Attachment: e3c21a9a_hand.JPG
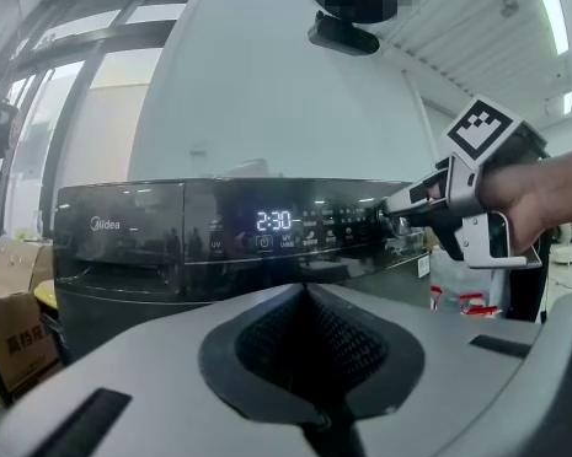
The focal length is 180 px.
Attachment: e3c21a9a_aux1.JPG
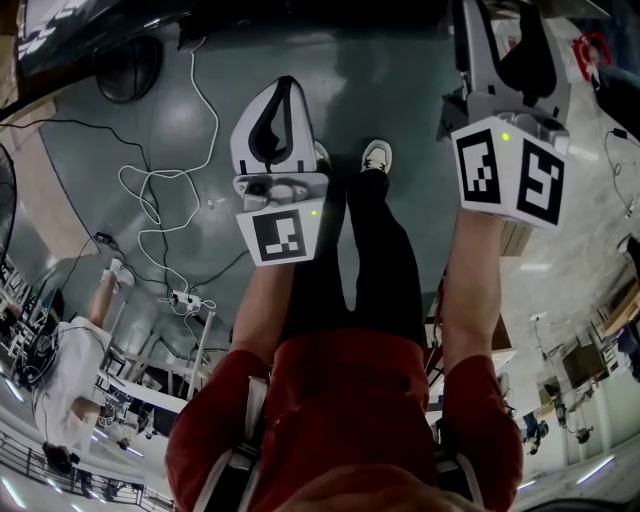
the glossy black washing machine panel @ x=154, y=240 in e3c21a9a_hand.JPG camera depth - 20.1 centimeters
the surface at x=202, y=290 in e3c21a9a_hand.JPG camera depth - 20.9 centimeters
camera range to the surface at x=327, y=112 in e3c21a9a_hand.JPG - 115.9 centimeters
